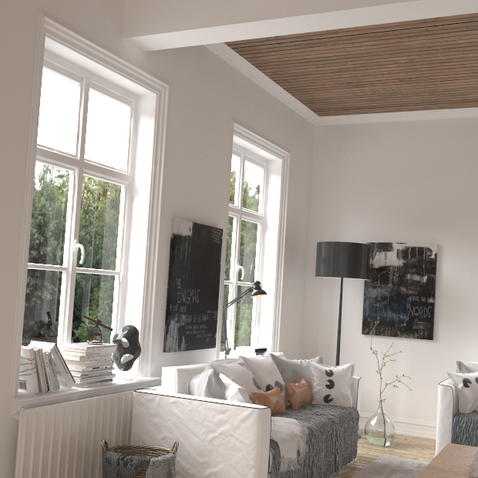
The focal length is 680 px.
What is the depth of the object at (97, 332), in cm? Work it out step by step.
Opposite edges: (83, 315), (101, 343)
Real span ≈ 19.6 cm
Apparent span = √((101 - 83)² + (343 - 315)²) = 33 px
Depth = focal length · real span / apparent span = 680 · 19.6 / 33 = 403.9 cm
